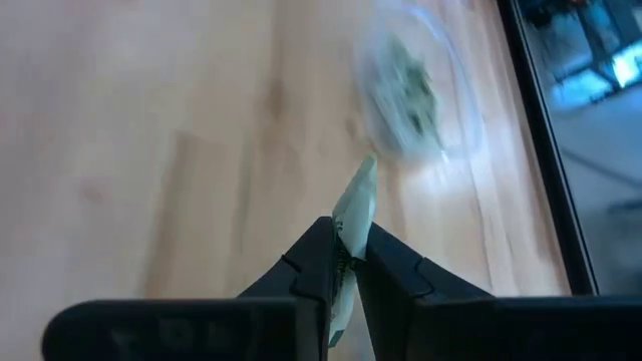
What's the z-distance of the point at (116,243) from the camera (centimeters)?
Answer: 16.4 centimeters.
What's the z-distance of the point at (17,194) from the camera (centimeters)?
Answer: 15.1 centimeters.
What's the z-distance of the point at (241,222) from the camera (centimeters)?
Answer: 19.8 centimeters.
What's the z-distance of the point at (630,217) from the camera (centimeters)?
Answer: 252.4 centimeters.
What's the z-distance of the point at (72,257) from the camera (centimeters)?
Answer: 15.3 centimeters.
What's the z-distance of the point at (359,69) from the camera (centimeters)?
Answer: 29.7 centimeters.
